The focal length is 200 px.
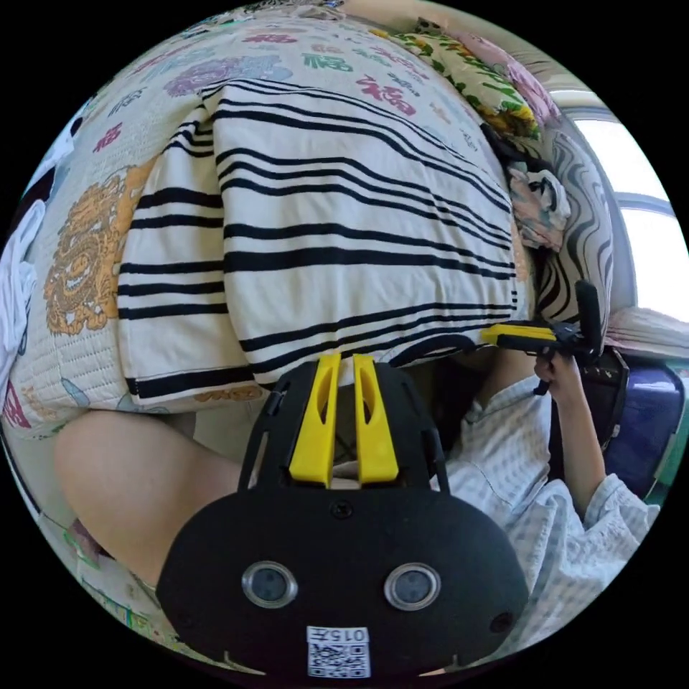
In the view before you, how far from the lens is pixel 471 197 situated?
23.0cm

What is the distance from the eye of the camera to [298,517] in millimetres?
43

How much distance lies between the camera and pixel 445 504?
4.5cm

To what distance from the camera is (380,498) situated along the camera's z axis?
0.158 feet

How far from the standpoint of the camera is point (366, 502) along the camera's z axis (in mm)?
47

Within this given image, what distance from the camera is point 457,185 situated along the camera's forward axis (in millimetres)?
211

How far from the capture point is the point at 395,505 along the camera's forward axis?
46 millimetres

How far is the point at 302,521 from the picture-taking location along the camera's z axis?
0.042 meters

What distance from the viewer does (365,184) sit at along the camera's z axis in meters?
0.148

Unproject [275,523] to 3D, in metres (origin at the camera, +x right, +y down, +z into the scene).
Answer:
(-0.020, 0.047, 0.041)
